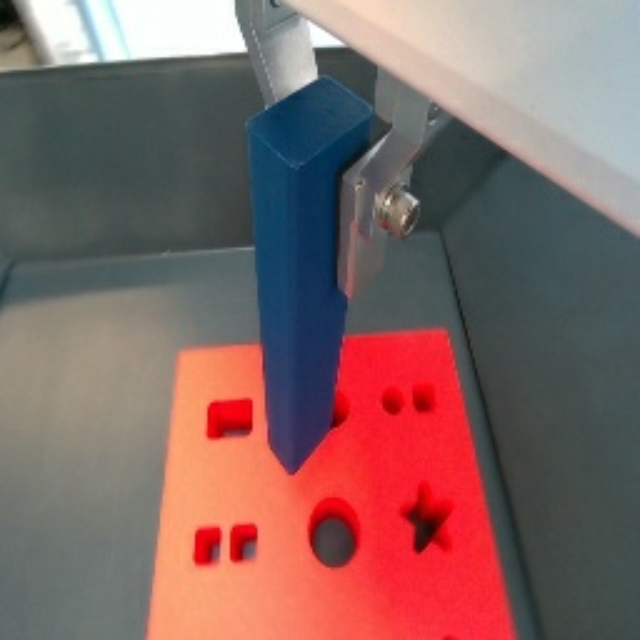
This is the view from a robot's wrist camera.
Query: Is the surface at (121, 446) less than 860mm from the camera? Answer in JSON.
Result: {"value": true}
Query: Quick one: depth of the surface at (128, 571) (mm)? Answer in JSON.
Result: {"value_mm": 305}
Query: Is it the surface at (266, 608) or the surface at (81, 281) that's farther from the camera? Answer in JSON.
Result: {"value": "surface at (81, 281)"}
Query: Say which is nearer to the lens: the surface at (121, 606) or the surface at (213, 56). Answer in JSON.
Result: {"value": "surface at (121, 606)"}
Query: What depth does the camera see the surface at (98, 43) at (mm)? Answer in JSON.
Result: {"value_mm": 385}
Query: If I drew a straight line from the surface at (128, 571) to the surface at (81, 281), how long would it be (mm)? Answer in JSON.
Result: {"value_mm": 242}
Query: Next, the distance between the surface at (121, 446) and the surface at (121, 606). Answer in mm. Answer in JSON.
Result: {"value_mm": 98}
